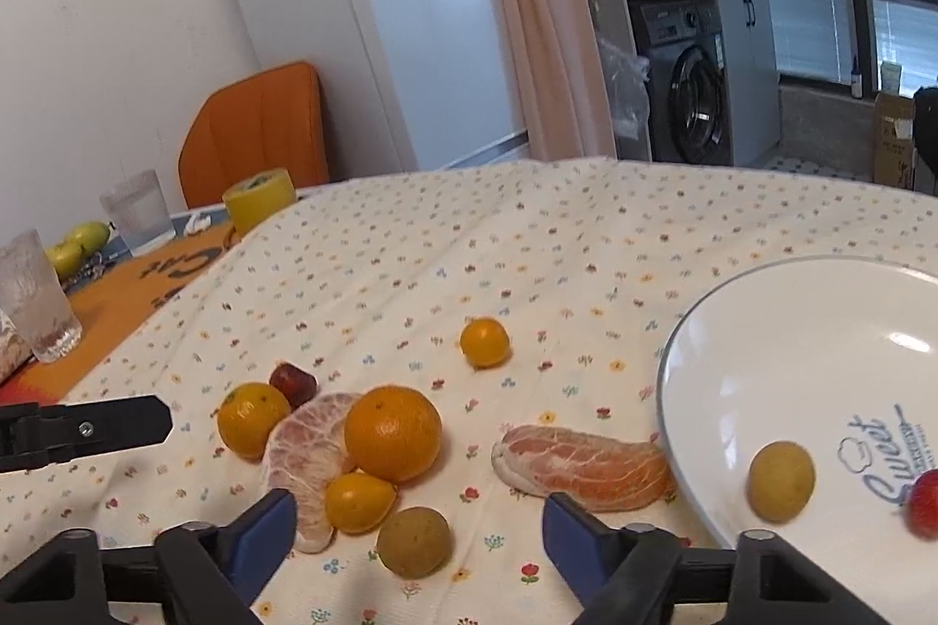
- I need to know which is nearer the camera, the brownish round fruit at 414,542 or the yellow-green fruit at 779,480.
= yellow-green fruit
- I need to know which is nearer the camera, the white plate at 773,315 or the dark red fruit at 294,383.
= white plate
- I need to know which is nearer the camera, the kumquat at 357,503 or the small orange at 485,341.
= kumquat
